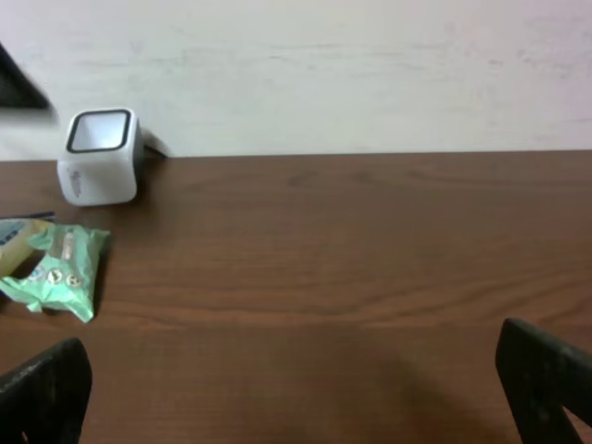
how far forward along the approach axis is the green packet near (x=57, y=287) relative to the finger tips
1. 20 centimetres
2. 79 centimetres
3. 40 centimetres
1
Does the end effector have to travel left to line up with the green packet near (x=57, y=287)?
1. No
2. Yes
2
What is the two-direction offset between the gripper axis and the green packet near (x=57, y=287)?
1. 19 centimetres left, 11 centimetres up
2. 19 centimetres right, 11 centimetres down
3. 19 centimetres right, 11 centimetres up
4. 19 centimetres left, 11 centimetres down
4
